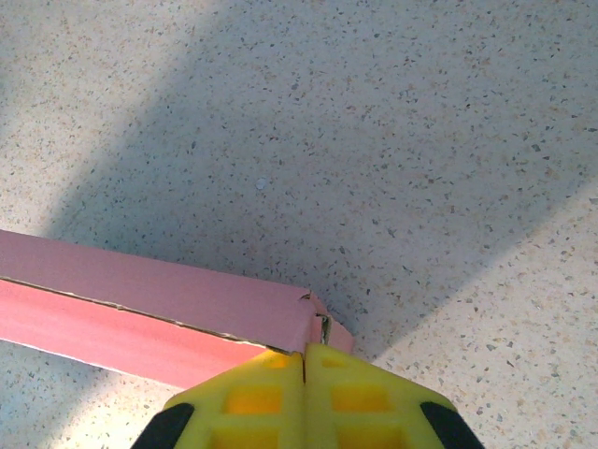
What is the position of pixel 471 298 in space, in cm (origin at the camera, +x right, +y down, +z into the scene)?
(9.6, 3.9, 20.3)

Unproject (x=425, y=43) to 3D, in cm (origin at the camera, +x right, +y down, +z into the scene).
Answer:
(8.0, -11.7, 23.0)

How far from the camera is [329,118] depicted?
24.3 centimetres

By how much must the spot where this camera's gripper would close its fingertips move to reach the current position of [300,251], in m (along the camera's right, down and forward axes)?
(-0.001, -0.020, 0.143)

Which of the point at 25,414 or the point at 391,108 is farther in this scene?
the point at 25,414

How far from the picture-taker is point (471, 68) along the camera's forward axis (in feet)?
0.72

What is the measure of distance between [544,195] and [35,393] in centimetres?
38.2

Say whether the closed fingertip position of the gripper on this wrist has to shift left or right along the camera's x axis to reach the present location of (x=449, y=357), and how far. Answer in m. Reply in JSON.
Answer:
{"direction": "right", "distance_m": 0.082}

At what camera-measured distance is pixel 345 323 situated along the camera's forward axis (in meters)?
0.22

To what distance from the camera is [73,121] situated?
0.31m

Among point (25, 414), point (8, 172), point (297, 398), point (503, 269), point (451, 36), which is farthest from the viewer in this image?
point (8, 172)

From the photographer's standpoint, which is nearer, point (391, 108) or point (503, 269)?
point (503, 269)

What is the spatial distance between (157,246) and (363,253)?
0.15 metres

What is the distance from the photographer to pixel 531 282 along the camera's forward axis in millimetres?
196

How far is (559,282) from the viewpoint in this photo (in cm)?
19.2

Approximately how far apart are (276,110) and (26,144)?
23.9 centimetres

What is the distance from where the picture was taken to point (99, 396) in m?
0.27

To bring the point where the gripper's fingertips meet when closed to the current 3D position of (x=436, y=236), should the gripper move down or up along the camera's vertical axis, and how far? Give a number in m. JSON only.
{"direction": "up", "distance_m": 0.030}

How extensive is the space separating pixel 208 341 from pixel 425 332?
0.499ft

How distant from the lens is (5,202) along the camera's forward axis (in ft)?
1.06

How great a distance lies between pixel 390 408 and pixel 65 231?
31.3cm

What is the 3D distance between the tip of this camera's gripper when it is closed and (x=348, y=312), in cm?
13.3

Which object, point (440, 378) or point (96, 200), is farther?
point (96, 200)

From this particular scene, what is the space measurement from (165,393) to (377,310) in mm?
156

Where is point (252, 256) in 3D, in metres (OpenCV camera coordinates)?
(-0.032, 0.019, 0.245)

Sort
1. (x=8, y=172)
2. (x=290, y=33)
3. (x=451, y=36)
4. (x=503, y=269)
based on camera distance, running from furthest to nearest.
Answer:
(x=8, y=172)
(x=290, y=33)
(x=451, y=36)
(x=503, y=269)

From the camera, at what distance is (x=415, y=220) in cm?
21.8
